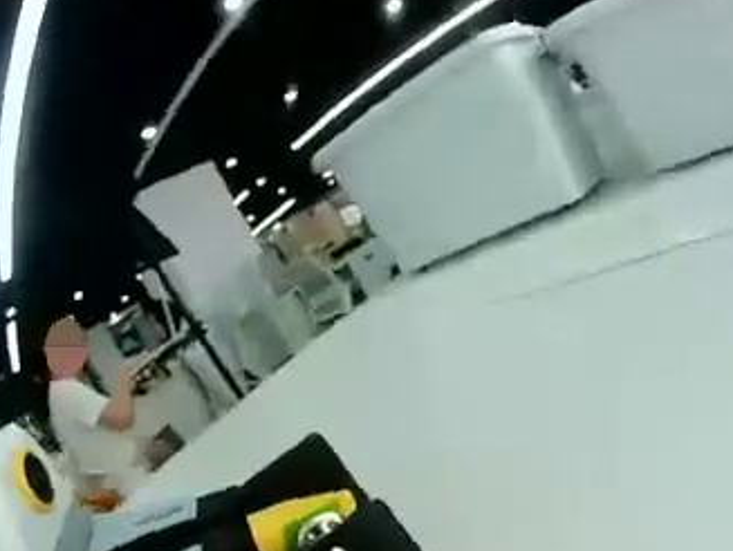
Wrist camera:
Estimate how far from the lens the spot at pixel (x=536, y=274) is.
442 millimeters
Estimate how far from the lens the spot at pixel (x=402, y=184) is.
772 millimeters
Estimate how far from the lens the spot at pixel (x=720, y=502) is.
97 millimeters
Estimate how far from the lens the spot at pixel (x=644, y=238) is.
353 millimeters
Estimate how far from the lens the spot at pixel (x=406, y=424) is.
284 millimeters
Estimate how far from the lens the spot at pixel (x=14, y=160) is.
2403 millimeters
